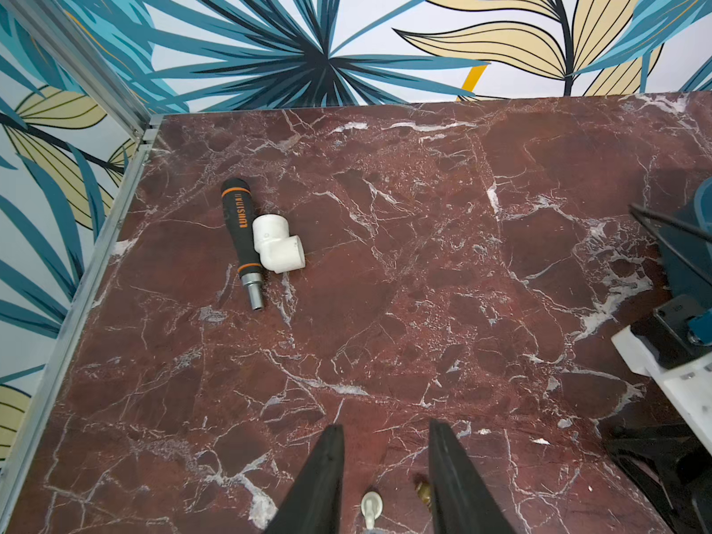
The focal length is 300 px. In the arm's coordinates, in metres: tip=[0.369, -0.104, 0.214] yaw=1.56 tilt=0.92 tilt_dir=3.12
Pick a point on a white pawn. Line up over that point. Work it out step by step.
White pawn: at (370, 503)
Spot straight below the gripper: (383, 426)
Offset right in the image ≈ -0.011 m
Offset up in the image ≈ -0.052 m
Image right, in the arm's axes = (cos(yaw), sin(yaw)) = (cos(1.56), sin(1.56)) = (0.011, 1.000)
Image up, in the arm's axes = (-sin(yaw), cos(yaw)) = (-1.000, 0.011)
Move = offset right * image right + offset up * image up = -0.011 * (0.011, 1.000) + (-0.052) * (-1.000, 0.011) = (0.052, -0.012) m
New position = tip + move = (0.369, -0.104) + (0.052, -0.012) = (0.421, -0.116) m
Distance to move = sqrt(0.052^2 + (-0.012)^2) = 0.053 m
Lined up already (within 0.02 m)? 0.053 >= 0.02, so no
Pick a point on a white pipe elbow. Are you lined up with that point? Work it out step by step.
White pipe elbow: at (279, 248)
Spot straight below the gripper: (383, 426)
Offset right in the image ≈ -0.110 m
Offset up in the image ≈ 0.158 m
Image right, in the arm's axes = (cos(yaw), sin(yaw)) = (cos(1.56), sin(1.56)) = (0.011, 1.000)
Image up, in the arm's axes = (-sin(yaw), cos(yaw)) = (-1.000, 0.011)
Move = offset right * image right + offset up * image up = -0.110 * (0.011, 1.000) + 0.158 * (-1.000, 0.011) = (-0.159, -0.108) m
New position = tip + move = (0.369, -0.104) + (-0.159, -0.108) = (0.210, -0.212) m
Distance to move = sqrt((-0.159)^2 + (-0.108)^2) = 0.192 m
Lined up (within 0.02 m)? 0.192 >= 0.02, so no
